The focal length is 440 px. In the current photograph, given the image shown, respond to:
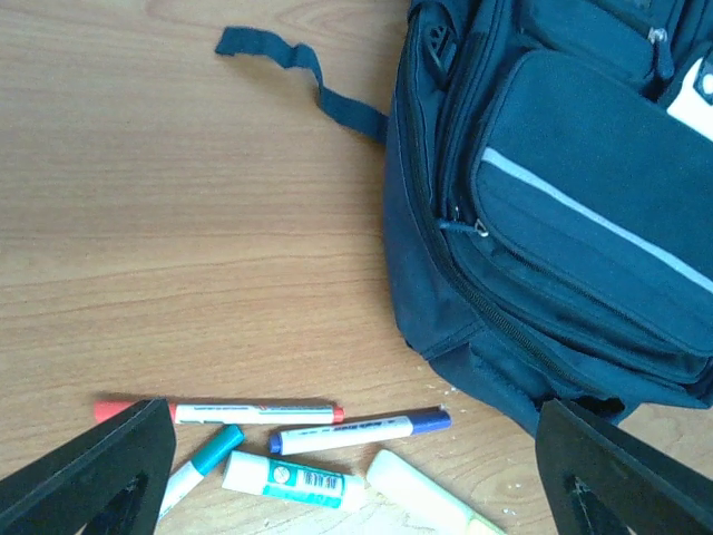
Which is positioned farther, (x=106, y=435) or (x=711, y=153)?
(x=711, y=153)

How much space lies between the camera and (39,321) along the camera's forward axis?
23.9 centimetres

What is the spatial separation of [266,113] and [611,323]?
0.274 meters

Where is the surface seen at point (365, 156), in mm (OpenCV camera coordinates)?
(10, -86, 332)

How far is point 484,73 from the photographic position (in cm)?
29.0

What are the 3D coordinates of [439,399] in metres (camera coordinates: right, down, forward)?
(0.062, 0.092, 0.308)

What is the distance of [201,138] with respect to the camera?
29.3 cm

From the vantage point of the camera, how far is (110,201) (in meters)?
0.265

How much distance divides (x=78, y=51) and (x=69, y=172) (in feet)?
0.276

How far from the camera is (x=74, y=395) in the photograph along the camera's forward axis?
237 mm

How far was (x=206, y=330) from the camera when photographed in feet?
0.876

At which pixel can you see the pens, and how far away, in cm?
[361, 433], 27.5 cm

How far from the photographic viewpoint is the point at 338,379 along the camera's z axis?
287 millimetres

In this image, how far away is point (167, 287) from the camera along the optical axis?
0.265m

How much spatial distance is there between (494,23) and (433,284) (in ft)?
0.629

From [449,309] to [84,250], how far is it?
217mm

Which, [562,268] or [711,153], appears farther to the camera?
[711,153]

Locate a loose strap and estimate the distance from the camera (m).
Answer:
(279, 56), 0.320 m

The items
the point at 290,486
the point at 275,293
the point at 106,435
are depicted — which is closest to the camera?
the point at 106,435
